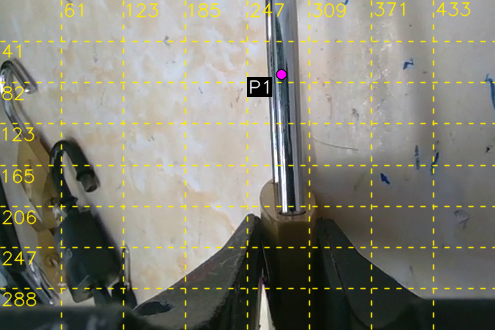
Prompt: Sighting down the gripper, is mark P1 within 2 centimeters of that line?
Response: no

